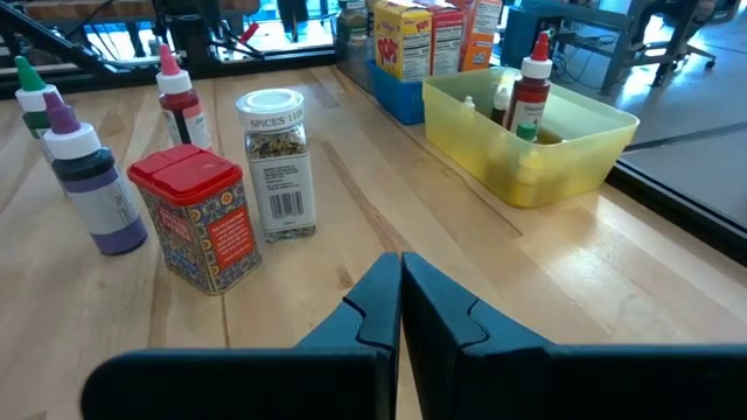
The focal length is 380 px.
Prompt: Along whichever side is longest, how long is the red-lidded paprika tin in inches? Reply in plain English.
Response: About 3.9 inches, I think.

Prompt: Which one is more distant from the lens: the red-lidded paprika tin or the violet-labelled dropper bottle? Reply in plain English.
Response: The violet-labelled dropper bottle, I'd say.

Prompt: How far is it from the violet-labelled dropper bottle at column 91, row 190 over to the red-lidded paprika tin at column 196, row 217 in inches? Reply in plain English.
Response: Estimated: 3.8 inches.

